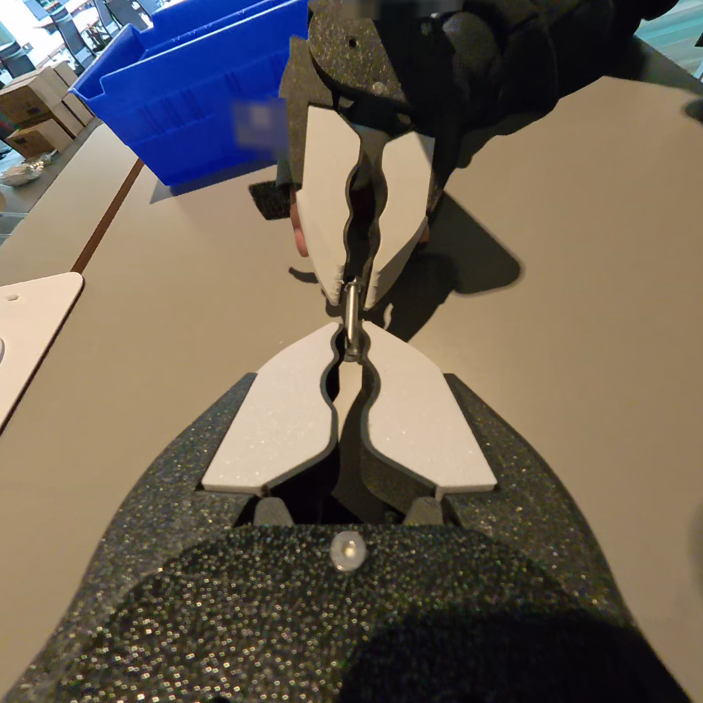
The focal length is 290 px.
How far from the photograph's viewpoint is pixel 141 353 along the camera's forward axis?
0.233 meters

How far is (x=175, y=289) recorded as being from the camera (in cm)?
26.3

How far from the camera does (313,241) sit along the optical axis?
0.143m

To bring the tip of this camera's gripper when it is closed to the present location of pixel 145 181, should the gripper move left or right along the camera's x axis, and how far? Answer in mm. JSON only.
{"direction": "left", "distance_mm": 268}

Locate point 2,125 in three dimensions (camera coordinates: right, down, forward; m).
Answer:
(-2.266, -1.466, 1.916)

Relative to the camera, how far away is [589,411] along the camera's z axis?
144 mm

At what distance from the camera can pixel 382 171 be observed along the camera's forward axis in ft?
0.483

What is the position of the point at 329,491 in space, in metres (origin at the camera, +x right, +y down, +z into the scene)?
(-0.006, 0.036, 0.076)

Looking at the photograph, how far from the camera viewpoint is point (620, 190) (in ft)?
0.671

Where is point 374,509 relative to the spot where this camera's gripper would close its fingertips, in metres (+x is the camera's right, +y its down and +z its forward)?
(0.011, 0.087, 0.001)

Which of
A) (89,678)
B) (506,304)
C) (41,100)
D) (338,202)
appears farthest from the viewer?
(41,100)

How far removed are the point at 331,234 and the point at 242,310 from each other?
0.120 m

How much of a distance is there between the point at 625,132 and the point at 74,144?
2774 millimetres

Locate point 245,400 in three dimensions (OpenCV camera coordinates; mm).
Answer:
(-31, 14, 86)

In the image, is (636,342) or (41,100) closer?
(636,342)

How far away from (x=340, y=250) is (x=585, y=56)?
30.5 centimetres

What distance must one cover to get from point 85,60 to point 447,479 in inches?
278.86

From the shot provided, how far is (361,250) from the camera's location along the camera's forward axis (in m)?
0.234

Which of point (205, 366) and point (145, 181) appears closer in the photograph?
point (205, 366)

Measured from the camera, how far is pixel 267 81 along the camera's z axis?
0.280 m

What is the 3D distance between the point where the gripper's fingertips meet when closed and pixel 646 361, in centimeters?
15.0

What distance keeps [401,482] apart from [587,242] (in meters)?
0.212

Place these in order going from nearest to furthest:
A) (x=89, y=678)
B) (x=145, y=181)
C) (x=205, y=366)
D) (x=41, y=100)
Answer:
(x=89, y=678) → (x=205, y=366) → (x=145, y=181) → (x=41, y=100)

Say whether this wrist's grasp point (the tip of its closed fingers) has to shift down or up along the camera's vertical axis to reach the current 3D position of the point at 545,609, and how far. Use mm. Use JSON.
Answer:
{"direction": "down", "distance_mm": 48}

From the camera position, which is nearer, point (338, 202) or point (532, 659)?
point (532, 659)

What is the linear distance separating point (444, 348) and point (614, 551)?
0.113 metres

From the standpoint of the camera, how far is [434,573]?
0.048m
